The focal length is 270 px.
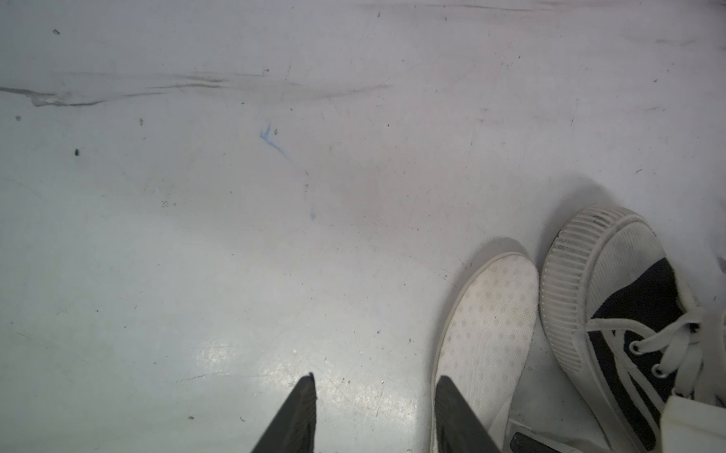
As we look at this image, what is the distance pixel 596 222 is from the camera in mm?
180

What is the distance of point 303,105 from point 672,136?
0.999 feet

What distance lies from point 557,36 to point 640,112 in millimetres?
96

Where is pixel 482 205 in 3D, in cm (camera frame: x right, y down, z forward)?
(8.7, -1.4, 19.7)

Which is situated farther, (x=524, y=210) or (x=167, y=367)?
(x=524, y=210)

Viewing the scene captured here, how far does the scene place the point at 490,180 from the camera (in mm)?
197

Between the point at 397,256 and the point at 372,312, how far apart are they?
3.9 cm

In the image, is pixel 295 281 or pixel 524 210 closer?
pixel 295 281

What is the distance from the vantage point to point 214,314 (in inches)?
6.48

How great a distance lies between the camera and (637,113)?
221mm

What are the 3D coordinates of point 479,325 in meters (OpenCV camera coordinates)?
(0.084, 0.067, 0.195)

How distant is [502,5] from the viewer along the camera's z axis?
19.4 cm

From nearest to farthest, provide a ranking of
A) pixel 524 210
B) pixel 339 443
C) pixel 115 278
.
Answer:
pixel 115 278, pixel 339 443, pixel 524 210

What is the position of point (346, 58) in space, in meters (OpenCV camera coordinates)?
(-0.010, -0.099, 0.175)

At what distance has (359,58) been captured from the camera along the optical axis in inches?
6.93

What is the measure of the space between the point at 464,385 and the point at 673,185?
24.2 cm

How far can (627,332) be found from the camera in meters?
0.17

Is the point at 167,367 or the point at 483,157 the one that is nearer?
the point at 167,367

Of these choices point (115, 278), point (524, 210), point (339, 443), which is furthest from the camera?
point (524, 210)

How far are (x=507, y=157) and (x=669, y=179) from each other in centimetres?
16.0

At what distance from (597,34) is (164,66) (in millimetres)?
299

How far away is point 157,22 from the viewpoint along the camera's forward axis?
15.4cm

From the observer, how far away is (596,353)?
17.7cm
